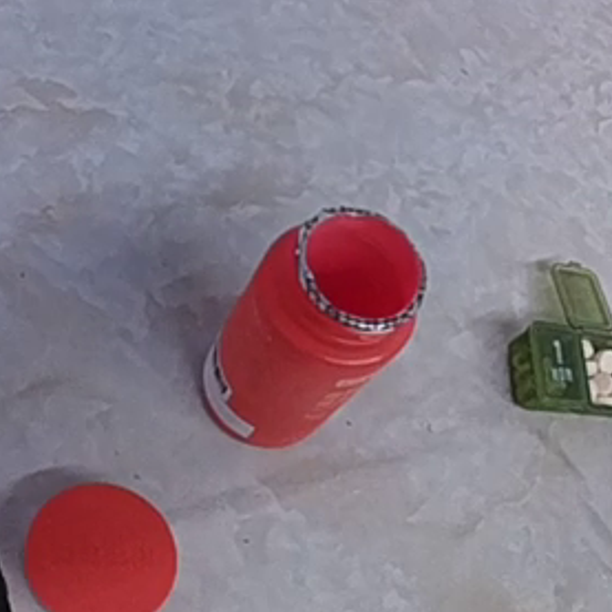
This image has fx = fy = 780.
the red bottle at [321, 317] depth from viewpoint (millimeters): 219
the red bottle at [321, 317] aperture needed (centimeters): 4.8
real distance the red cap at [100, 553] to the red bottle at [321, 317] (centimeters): 11.1
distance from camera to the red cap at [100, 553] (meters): 0.231
